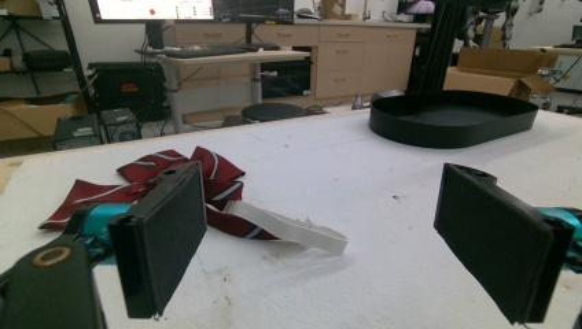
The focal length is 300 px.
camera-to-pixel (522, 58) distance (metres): 1.96
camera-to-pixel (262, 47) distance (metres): 1.86
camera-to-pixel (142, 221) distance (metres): 0.06
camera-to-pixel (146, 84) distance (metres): 2.36
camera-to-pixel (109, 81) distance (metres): 2.28
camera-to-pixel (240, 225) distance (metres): 0.21
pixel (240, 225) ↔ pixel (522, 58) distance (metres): 2.47
